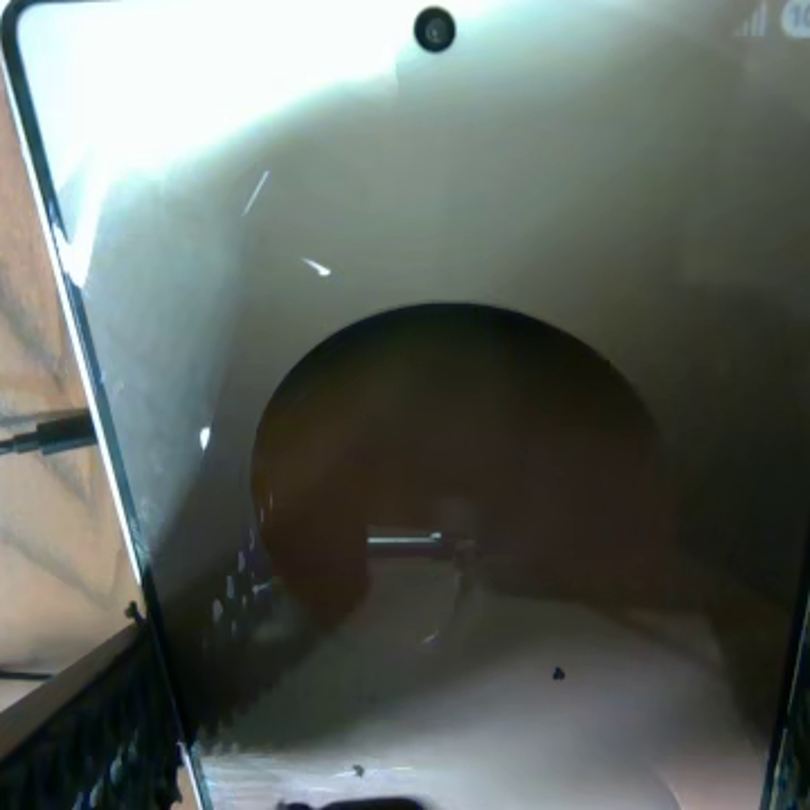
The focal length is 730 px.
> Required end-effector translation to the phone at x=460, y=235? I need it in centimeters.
0.3 cm left, 5.5 cm up, 0.5 cm forward
